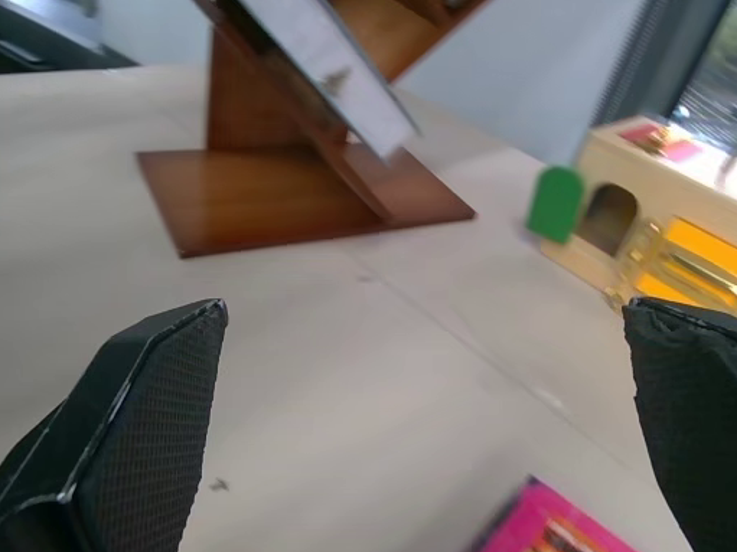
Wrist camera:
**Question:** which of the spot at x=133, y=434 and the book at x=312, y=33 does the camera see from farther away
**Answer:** the book at x=312, y=33

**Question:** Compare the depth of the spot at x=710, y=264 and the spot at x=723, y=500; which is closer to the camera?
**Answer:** the spot at x=723, y=500

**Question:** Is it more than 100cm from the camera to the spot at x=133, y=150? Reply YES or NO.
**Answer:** NO

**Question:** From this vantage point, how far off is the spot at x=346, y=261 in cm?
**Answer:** 47.1cm

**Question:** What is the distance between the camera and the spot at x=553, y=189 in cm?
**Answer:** 49.7cm

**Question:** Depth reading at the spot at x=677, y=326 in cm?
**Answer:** 8.6cm

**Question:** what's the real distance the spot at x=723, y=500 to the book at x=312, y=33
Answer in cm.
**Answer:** 34.4cm

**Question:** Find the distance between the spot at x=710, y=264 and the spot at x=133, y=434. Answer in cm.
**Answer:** 47.2cm

